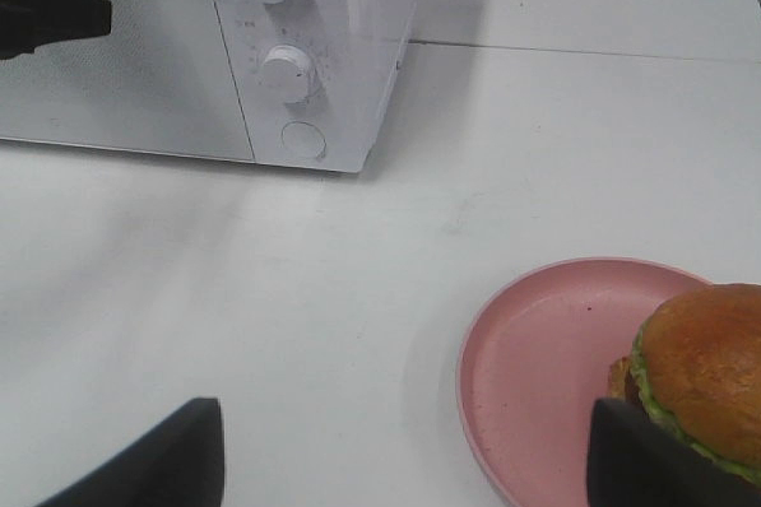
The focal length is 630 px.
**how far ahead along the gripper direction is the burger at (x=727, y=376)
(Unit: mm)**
roughly 165 millimeters

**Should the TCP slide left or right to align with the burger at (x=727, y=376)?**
right

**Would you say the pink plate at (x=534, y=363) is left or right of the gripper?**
right

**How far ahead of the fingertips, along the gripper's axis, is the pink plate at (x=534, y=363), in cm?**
roughly 26.1 centimeters

